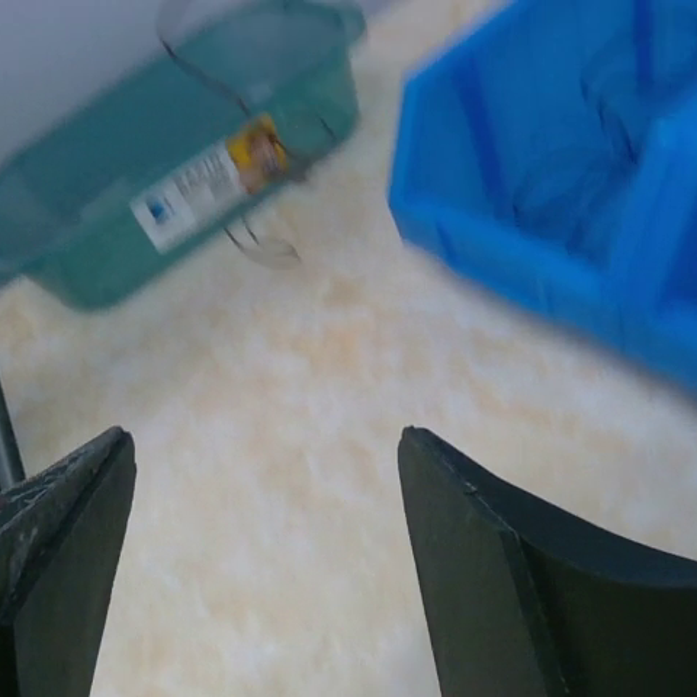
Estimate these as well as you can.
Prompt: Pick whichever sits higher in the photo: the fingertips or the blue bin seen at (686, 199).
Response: The blue bin seen at (686, 199)

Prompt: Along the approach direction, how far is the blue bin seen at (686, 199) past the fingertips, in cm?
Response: 10 centimeters

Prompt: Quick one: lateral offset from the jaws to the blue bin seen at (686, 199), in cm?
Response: Right: 14 centimeters

